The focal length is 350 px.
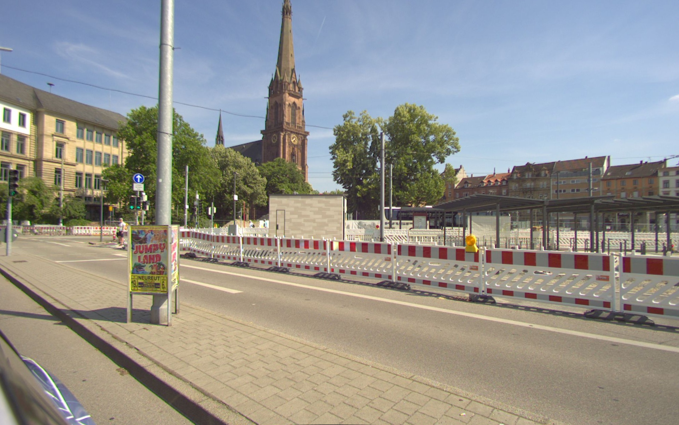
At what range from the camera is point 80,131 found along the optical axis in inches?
2533

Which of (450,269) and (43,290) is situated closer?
(43,290)

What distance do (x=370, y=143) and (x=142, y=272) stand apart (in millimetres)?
54067

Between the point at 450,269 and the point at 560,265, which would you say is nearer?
the point at 560,265

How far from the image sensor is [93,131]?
6667 cm

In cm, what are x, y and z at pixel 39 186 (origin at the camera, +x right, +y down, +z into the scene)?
(-4324, -347, 5168)

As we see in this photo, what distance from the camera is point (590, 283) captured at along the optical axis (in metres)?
10.2

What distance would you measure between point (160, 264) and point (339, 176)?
44.7 m

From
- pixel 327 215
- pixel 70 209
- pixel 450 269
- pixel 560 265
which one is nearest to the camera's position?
pixel 560 265

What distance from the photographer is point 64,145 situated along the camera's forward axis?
60903mm

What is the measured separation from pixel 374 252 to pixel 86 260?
12244 mm

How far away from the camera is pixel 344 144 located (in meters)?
61.2

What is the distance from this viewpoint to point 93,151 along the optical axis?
6657 cm

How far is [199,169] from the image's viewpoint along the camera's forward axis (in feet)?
194

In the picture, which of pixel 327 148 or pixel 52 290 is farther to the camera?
pixel 327 148

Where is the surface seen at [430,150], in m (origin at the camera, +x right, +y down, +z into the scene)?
(15.40, -9.41, 56.21)

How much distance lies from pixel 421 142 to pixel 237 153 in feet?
115

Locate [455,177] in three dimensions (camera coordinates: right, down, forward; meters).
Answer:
(20.27, -5.55, 59.15)

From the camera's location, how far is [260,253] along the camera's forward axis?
66.5 feet

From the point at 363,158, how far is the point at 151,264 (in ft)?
153

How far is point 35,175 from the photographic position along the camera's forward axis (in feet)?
191

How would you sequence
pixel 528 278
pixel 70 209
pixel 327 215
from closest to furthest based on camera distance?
1. pixel 528 278
2. pixel 327 215
3. pixel 70 209

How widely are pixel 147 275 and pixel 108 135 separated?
7348cm
